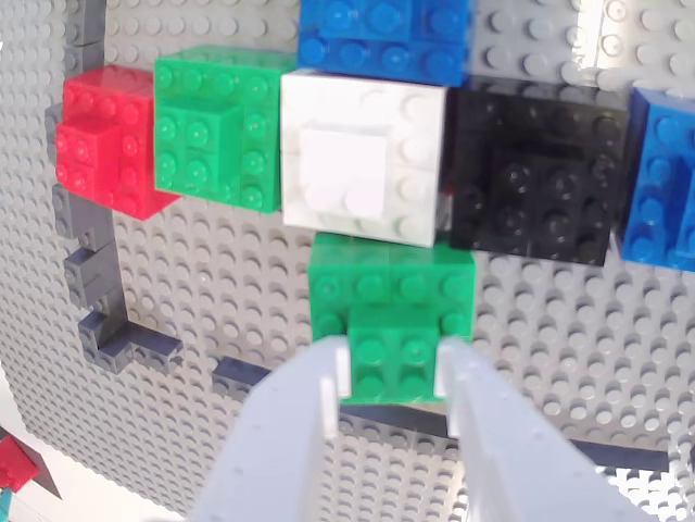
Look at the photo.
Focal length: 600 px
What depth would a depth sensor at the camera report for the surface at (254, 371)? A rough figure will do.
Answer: Around 18cm.
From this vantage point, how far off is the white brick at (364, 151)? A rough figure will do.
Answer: Around 11cm.
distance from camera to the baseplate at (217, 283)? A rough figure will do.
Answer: Around 17cm.
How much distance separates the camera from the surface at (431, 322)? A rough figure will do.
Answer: Around 11cm.
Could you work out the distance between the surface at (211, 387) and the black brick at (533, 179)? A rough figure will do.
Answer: Around 13cm.
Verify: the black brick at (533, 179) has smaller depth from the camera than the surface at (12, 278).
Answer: Yes.
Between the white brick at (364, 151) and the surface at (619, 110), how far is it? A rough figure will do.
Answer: Around 5cm.
